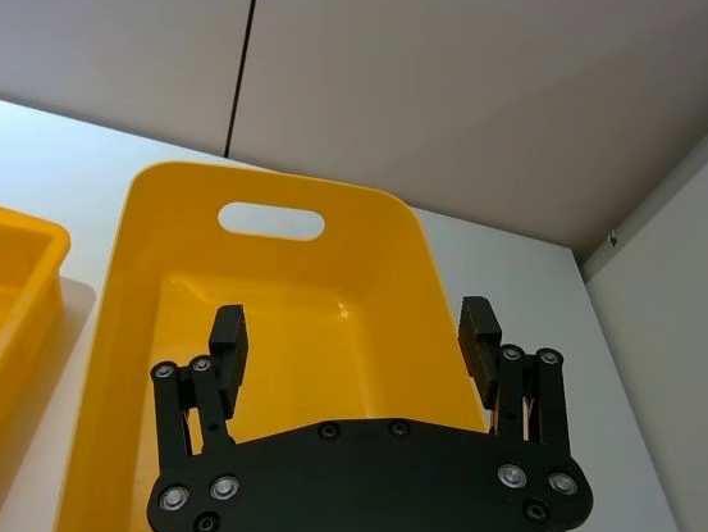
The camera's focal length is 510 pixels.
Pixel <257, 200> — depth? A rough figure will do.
~36 cm
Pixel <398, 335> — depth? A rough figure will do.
~37 cm
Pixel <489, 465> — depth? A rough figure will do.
~11 cm
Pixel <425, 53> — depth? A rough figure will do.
~42 cm
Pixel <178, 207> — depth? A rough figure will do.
~34 cm
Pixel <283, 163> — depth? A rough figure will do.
~52 cm
